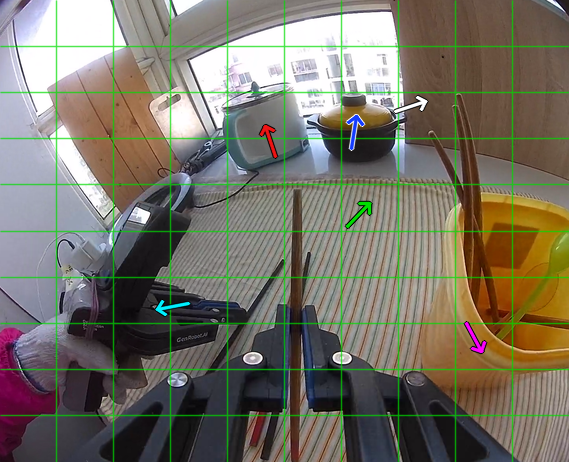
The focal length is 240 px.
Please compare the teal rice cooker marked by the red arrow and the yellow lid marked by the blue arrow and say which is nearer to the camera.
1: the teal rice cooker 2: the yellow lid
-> 2
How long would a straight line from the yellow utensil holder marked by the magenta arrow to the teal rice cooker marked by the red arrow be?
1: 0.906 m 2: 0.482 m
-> 2
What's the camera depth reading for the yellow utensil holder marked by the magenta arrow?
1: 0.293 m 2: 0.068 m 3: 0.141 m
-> 2
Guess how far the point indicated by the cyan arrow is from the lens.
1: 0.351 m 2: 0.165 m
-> 2
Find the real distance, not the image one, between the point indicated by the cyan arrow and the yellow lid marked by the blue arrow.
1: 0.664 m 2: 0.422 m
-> 2
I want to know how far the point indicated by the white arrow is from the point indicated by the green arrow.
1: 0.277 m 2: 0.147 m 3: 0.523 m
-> 1
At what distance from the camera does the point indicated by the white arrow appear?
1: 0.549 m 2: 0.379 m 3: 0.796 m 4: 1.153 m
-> 2
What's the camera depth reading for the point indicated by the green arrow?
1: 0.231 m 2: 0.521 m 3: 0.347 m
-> 3
